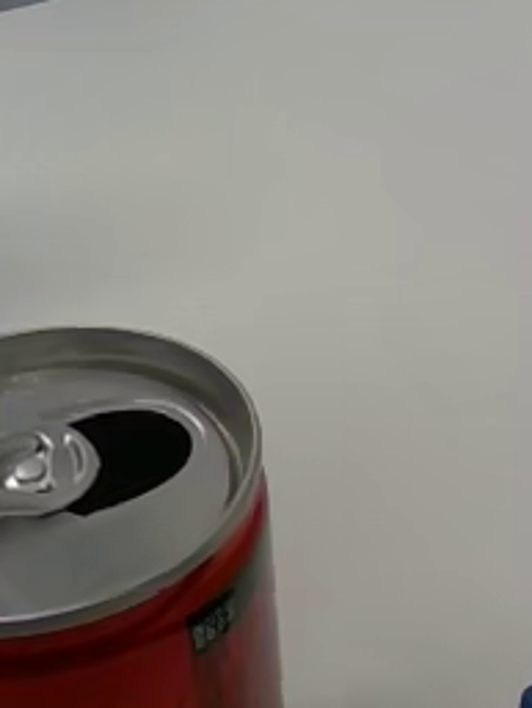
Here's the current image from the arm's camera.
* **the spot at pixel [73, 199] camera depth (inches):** 16.4
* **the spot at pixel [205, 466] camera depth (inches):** 4.6
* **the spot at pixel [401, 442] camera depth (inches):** 11.1
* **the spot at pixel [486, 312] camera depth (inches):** 13.0
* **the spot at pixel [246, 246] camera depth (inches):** 14.7
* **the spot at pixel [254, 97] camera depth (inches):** 19.3
